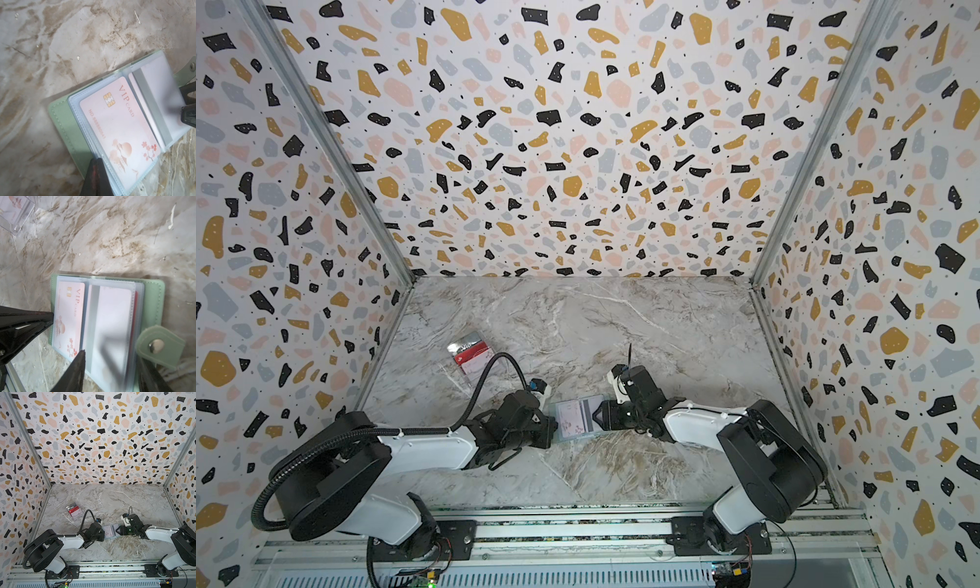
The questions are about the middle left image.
To face the card holder @ (151,300) head-on, the hand should translate 3.5cm to the right and 4.0cm up.
Relative to the camera, the card holder @ (151,300) sits at a depth of 9.2cm.
